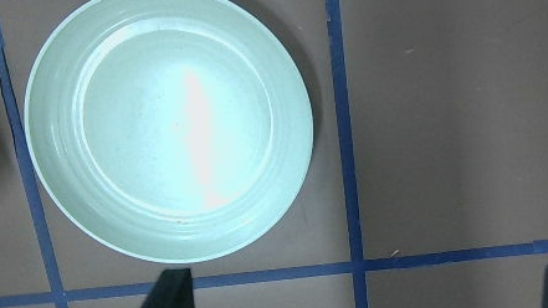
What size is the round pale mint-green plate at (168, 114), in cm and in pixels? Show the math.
Actual size ≈ 19.8 cm
Edges: (38, 58), (299, 189)
Size in pixels = √((299 - 38)² + (189 - 58)²) = 292 px
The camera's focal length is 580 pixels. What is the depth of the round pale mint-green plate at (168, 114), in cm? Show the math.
Distance = focal length × actual size / size in pixels = 580 × 19.8 / 292 = 39.3 cm
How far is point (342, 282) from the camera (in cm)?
46.0
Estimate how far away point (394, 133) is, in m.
0.43
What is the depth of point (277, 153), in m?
0.42
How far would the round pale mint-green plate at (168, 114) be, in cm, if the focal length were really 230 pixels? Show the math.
Distance = focal length × actual size / size in pixels = 230 × 19.8 / 292 = 15.6 cm
